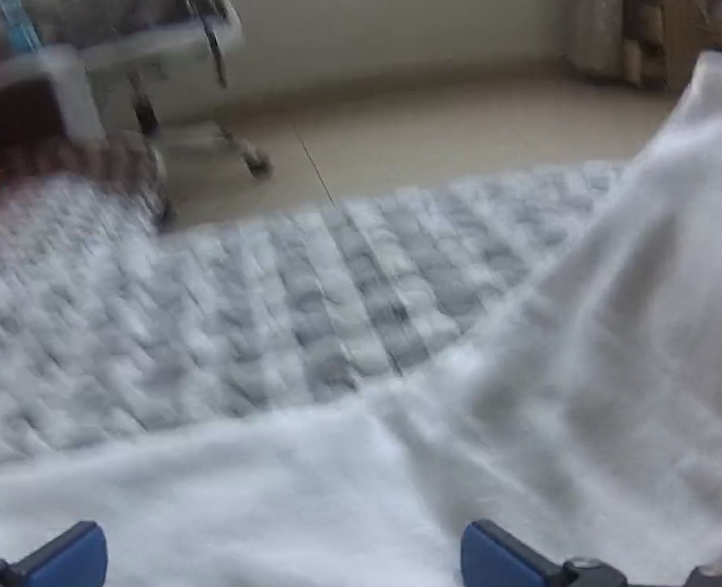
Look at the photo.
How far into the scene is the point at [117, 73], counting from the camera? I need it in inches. 49.1
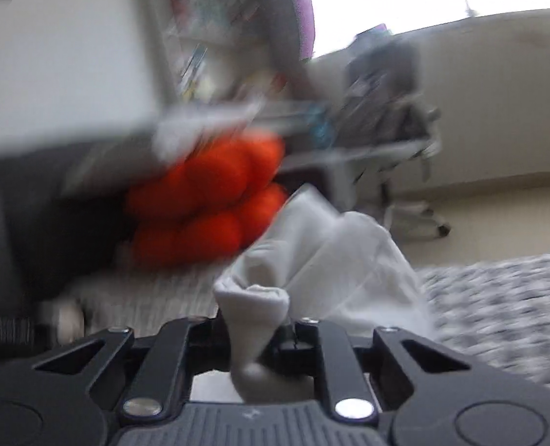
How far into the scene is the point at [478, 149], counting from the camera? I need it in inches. 76.6
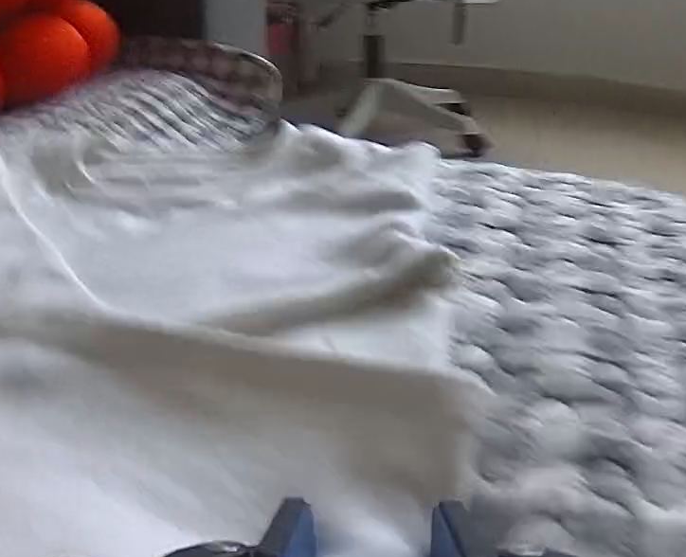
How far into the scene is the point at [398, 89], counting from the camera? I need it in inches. 68.3
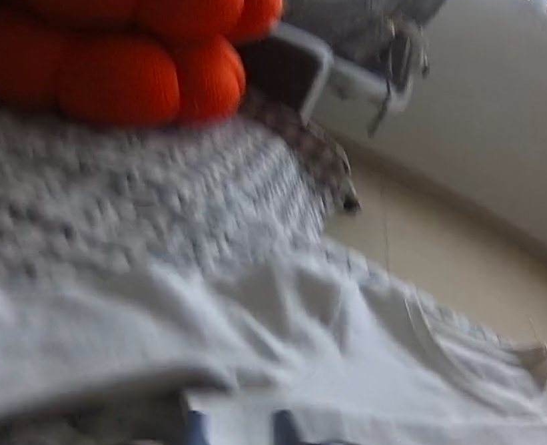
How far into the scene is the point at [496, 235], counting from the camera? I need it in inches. 87.8
